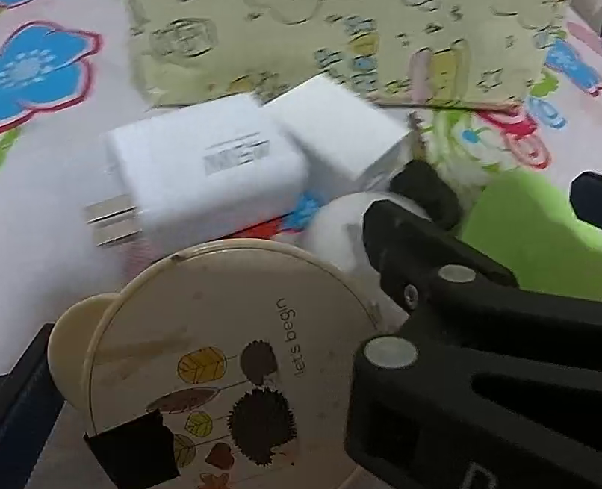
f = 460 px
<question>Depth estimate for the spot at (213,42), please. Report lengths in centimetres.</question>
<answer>approx. 16.0cm</answer>
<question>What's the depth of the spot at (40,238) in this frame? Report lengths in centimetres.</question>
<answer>approx. 14.3cm</answer>
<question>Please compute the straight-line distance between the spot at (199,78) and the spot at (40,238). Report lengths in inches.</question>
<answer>approx. 3.5in</answer>
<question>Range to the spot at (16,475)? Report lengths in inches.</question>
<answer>approx. 2.7in</answer>
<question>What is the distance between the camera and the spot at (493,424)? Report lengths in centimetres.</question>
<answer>approx. 4.9cm</answer>
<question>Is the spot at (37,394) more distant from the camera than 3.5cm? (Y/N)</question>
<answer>Y</answer>
